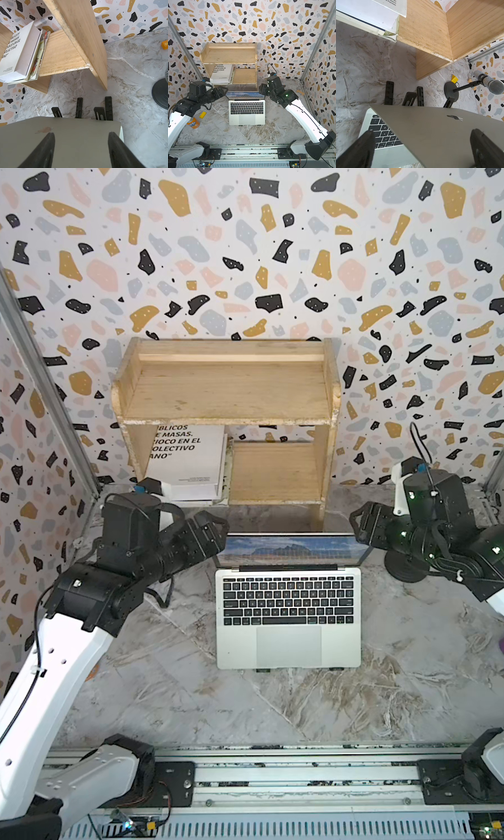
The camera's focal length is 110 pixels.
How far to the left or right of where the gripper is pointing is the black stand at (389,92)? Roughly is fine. 0.13 m to the left or so.
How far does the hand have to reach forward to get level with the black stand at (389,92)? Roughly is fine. Roughly 0.28 m.
